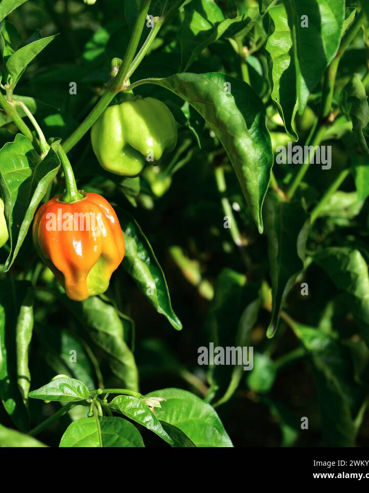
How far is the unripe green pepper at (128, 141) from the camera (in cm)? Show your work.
Edges: (90, 136), (177, 136)
Real size ≈ 3.5 cm
Apparent size = 177 − 90 = 87 px
Focal length ≈ 930 px
Distance = focal length × real size ÷ apparent size = 930 × 3.5 ÷ 87 = 37.4 cm
